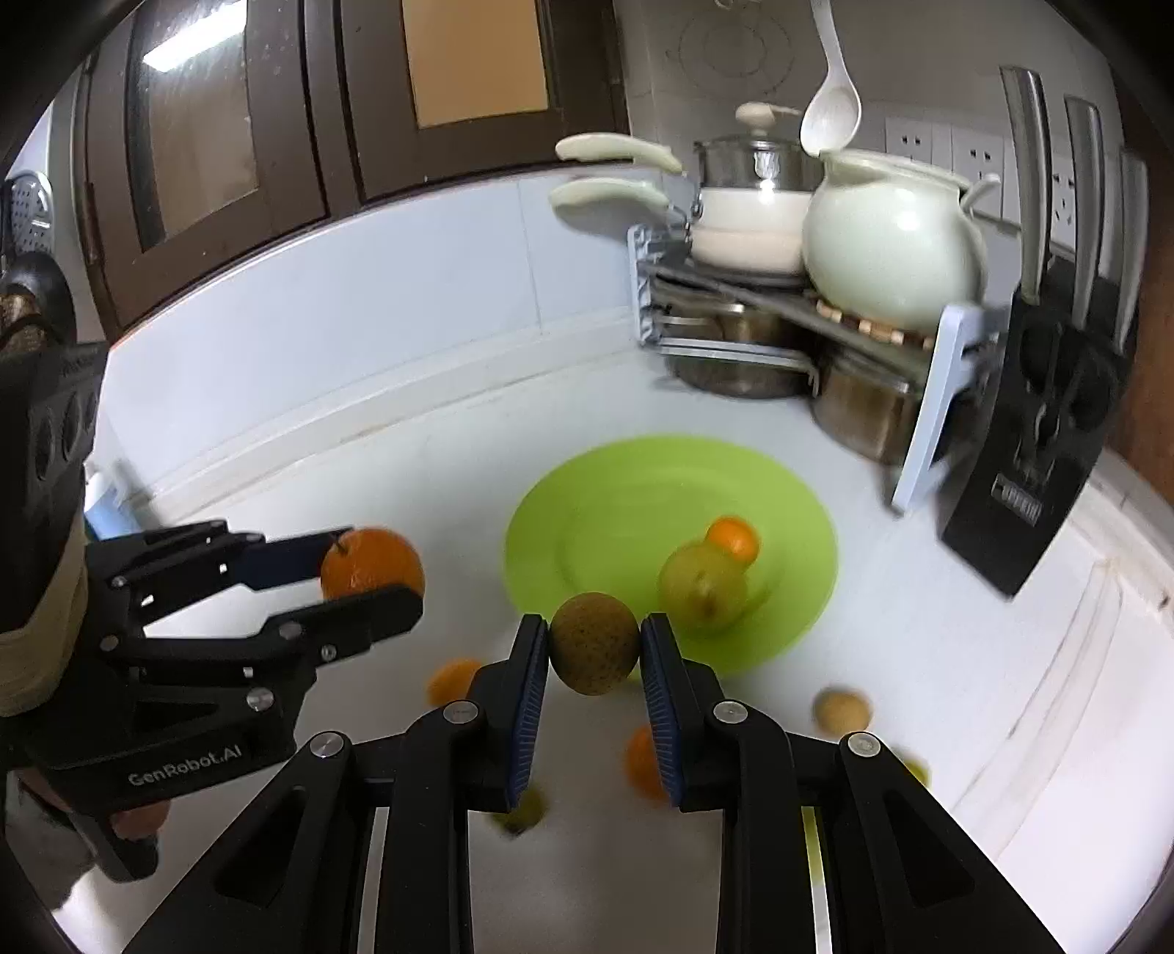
How far should the jaws open to grab the yellow fruit at pixel column 703, row 581 in centimetres? 4.7 cm or so.
The brownish round fruit at pixel column 593, row 627 or the small orange fruit at pixel column 368, row 558, which one's closer? The brownish round fruit, it seems.
